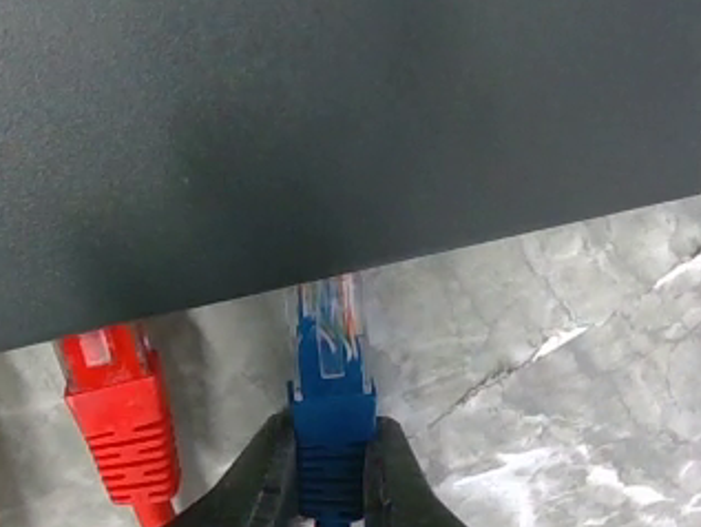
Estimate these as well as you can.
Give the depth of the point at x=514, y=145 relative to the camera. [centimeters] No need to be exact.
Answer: 11
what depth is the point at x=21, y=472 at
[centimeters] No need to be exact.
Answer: 14
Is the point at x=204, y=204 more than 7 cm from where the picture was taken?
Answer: yes
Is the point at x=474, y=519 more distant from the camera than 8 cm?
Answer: yes
